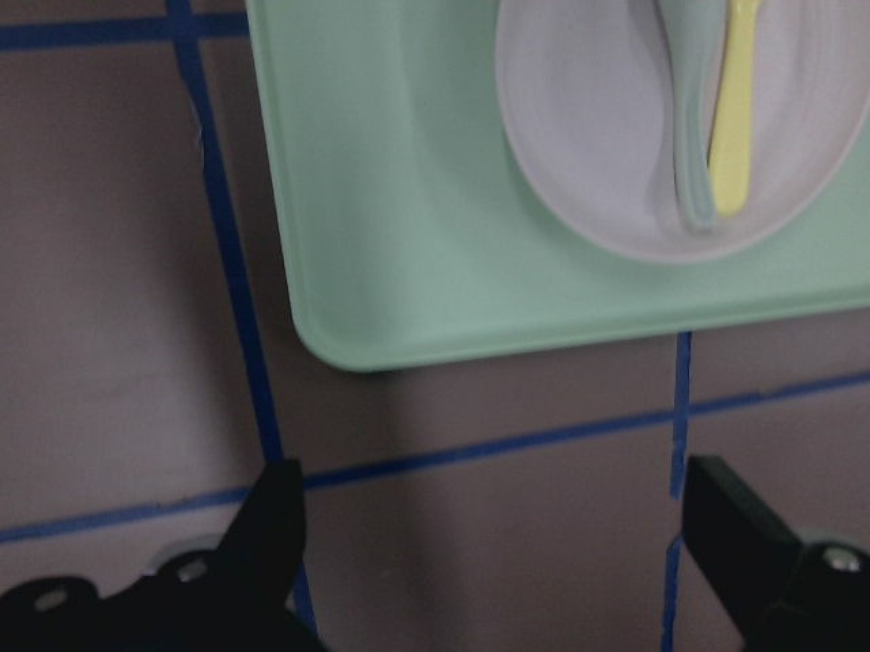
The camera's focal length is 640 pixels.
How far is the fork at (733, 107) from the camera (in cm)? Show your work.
Physical span ≈ 1.7 cm
Edge pixels: (717, 107), (752, 109)
Apparent span = sqrt((752 - 717)^2 + (109 - 107)^2) = 35 px
Depth = focal length * physical span / apparent span = 640 * 1.7 / 35 = 31.1 cm
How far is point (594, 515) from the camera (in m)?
0.371
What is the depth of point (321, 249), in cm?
28.5
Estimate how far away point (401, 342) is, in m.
0.308
